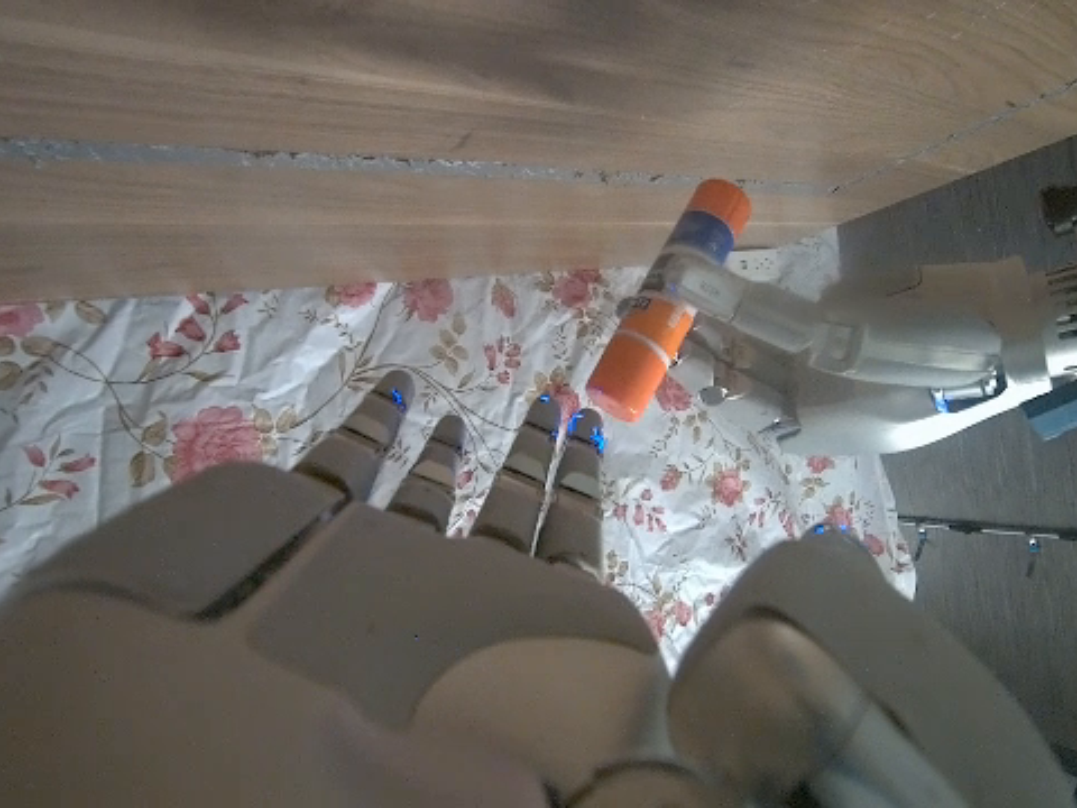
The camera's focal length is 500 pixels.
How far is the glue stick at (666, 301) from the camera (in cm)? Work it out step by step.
Physical size ≈ 10.6 cm
Opposite edges: (609, 412), (730, 182)
Size in the image = √((730 - 609)² + (412 - 182)²) = 260 px
Depth = focal length · physical size / size in the image = 500 · 10.6 / 260 = 20.4 cm
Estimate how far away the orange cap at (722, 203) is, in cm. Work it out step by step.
Physical size ≈ 2.7 cm
Opposite edges: (696, 188), (748, 218)
Size in the image = √((748 - 696)² + (218 - 188)²) = 60 px
Depth = focal length · physical size / size in the image = 500 · 2.7 / 60 = 22.5 cm
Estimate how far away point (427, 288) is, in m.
0.595
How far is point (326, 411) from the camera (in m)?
0.538
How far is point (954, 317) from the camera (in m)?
0.190
